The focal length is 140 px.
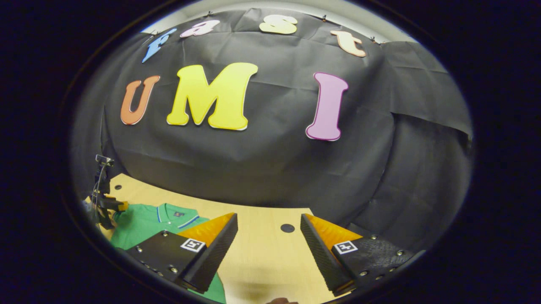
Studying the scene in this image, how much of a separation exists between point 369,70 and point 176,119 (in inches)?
37.16

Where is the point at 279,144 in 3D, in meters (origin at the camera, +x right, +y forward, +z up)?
(0.027, 0.489, 0.042)

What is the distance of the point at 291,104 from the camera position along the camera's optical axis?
1.510 feet

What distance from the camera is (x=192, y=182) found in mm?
501

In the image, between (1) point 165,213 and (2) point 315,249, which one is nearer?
(2) point 315,249

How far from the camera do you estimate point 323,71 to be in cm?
43.3

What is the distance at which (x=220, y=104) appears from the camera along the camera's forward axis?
0.44 m

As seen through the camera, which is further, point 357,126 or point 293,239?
point 357,126

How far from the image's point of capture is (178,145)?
1.487 ft

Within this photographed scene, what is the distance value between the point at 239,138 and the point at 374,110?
0.63 m

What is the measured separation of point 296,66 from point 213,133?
1.463 feet

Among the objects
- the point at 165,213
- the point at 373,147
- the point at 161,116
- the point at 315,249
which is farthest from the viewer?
the point at 373,147

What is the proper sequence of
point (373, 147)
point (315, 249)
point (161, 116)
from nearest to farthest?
1. point (315, 249)
2. point (161, 116)
3. point (373, 147)

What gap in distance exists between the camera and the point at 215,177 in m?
0.50

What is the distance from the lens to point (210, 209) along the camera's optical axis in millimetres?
464

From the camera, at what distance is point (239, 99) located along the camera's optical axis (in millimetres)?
445

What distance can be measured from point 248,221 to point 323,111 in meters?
0.55

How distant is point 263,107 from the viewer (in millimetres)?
459

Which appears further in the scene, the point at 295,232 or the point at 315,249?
the point at 295,232

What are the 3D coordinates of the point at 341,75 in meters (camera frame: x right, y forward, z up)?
(0.298, 0.433, 0.390)

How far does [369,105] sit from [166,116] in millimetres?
899

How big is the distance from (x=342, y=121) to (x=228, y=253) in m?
0.66

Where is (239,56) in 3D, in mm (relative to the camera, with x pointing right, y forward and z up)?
(-134, 407, 459)
